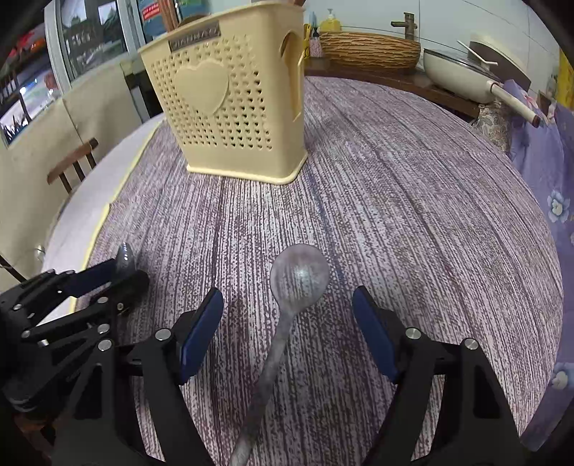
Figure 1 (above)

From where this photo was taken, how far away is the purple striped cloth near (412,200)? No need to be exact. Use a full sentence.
The range from the camera to the purple striped cloth near (412,200) is 17 cm.

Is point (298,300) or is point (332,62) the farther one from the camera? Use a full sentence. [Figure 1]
Of point (298,300) and point (332,62), the one farther from the camera is point (332,62).

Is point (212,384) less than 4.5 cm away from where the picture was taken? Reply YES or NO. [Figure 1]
NO

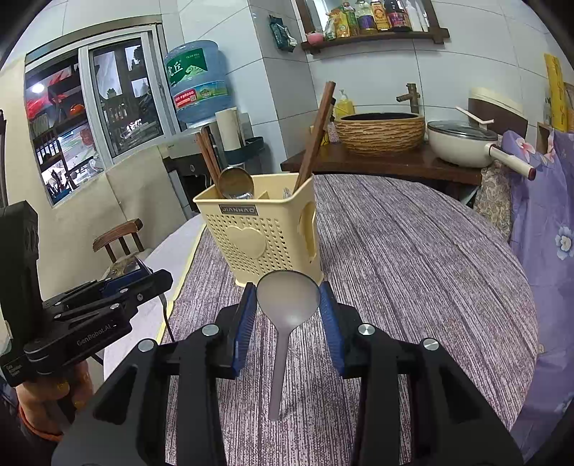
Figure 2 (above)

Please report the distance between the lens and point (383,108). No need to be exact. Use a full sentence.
Looking through the camera, point (383,108) is about 92 cm away.

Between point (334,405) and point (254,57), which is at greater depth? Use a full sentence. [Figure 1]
Between point (334,405) and point (254,57), the object deeper in the scene is point (254,57).

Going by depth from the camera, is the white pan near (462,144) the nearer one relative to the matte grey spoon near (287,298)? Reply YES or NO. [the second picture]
NO

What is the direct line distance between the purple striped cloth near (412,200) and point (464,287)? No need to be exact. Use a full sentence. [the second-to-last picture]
The vector from the purple striped cloth near (412,200) to point (464,287) has a length of 9 cm.

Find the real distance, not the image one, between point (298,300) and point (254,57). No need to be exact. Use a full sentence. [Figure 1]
From point (298,300) to point (254,57) it is 16 cm.

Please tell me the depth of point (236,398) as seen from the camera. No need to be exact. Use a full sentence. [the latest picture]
Point (236,398) appears at a camera distance of 18 cm.

